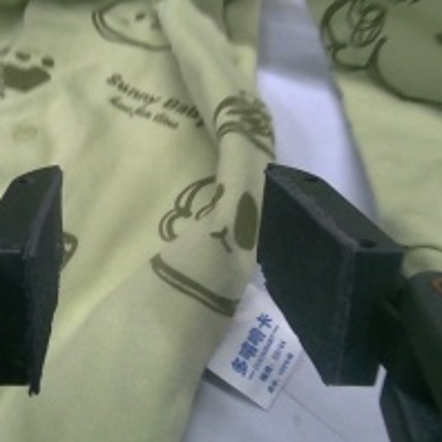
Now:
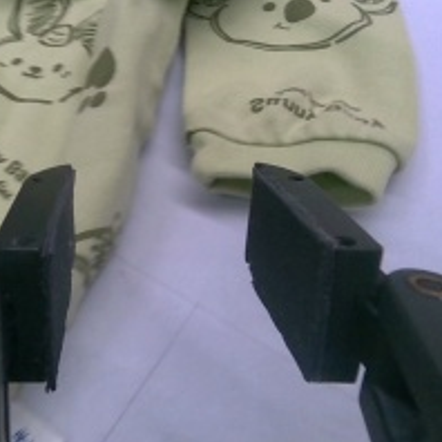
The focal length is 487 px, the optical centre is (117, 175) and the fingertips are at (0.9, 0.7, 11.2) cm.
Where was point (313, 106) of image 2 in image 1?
out of view
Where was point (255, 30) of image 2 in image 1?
[436, 81]
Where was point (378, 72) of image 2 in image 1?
out of view
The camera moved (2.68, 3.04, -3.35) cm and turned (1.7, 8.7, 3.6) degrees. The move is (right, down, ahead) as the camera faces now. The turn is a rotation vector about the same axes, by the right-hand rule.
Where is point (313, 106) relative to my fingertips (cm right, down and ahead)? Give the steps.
Same point in image 1: out of view, so can't triangulate
Estimated depth: about 17.8 cm
Right of the camera = (x - centre x) * depth / focal length = (313 - 117) * 17.8 / 487 = 7.2 cm
Down from the camera = (y - centre y) * depth / focal length = (106 - 175) * 17.8 / 487 = -2.5 cm
Offset = (right, down, depth) - fingertips = (7.2, -2.5, 17.8) - (0.9, 0.7, 11.2) = (6.3, -3.2, 6.6) cm
Between the fingers? no
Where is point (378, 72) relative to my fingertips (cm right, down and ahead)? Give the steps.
Same point in image 1: out of view, so can't triangulate
Estimated depth: about 18.5 cm
Right of the camera = (x - centre x) * depth / focal length = (378 - 117) * 18.5 / 487 = 9.9 cm
Down from the camera = (y - centre y) * depth / focal length = (72 - 175) * 18.5 / 487 = -3.9 cm
Offset = (right, down, depth) - fingertips = (9.9, -3.9, 18.5) - (0.9, 0.7, 11.2) = (9.0, -4.6, 7.3) cm
Between the fingers? no
